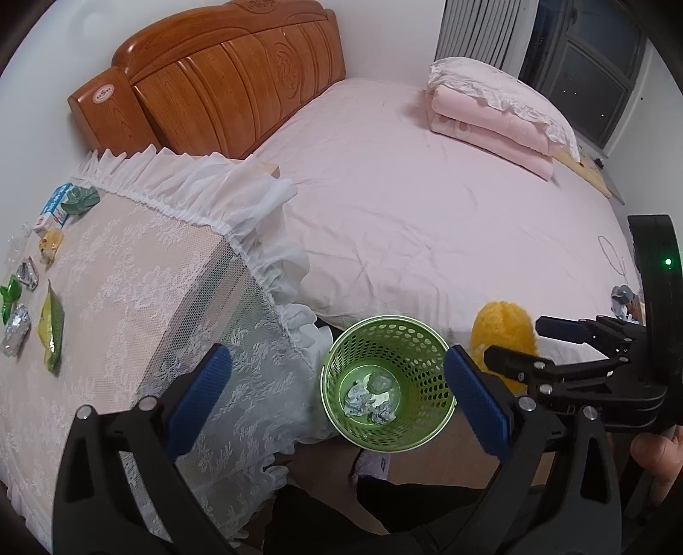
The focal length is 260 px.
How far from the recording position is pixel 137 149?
42.9cm

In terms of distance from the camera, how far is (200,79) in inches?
19.28

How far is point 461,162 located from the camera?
2.799 feet

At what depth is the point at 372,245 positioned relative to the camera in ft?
2.063

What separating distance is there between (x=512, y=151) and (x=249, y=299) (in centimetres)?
119.0

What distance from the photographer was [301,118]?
960 mm

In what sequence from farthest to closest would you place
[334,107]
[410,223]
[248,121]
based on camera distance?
[334,107] → [248,121] → [410,223]

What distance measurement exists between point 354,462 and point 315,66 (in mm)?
1702

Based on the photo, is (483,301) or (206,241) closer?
(206,241)

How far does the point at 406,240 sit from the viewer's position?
64.2cm

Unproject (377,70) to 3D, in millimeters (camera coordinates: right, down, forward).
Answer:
(256, -1311, 1268)

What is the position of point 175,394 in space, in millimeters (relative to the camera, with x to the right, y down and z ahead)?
(-55, 40, 71)

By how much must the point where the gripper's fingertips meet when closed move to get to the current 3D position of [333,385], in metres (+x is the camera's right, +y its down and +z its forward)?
(-0.007, 0.229, 0.479)

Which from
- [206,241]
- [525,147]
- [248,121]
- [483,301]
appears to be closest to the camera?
[206,241]

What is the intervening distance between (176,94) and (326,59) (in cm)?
93.6

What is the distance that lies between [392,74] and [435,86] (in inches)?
27.64

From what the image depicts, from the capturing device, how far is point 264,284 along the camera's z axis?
0.299 metres

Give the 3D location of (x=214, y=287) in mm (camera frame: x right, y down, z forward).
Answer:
(-118, 9, 235)

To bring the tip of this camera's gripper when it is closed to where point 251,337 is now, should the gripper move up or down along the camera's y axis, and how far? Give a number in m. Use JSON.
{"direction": "down", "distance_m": 0.039}

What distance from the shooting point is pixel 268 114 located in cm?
81.3

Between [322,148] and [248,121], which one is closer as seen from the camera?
[248,121]

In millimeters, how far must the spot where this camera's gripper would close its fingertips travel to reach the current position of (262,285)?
188

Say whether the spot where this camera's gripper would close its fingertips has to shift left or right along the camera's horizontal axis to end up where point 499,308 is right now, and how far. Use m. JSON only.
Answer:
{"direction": "right", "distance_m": 0.133}

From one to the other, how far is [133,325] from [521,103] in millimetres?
1295

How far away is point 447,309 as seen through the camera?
0.547m

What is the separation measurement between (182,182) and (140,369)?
0.700 feet

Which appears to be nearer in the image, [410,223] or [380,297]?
[380,297]
